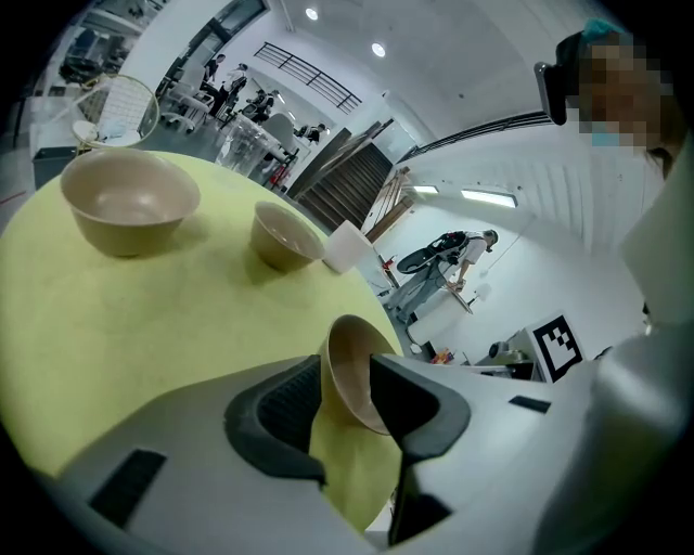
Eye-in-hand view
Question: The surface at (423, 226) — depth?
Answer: I'd say 373 centimetres.

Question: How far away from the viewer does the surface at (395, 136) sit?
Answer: It's about 501 centimetres away.

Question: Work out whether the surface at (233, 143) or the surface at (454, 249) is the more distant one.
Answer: The surface at (454, 249) is the farther one.

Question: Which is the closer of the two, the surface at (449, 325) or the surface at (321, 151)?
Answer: Should be the surface at (449, 325).

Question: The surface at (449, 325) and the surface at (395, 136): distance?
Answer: Looks like 686 centimetres.

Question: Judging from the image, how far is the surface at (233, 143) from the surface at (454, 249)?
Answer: My estimate is 188 centimetres.

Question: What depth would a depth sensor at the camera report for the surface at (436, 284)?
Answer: About 175 centimetres.

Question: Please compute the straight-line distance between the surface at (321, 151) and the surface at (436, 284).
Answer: Looks like 227 centimetres.

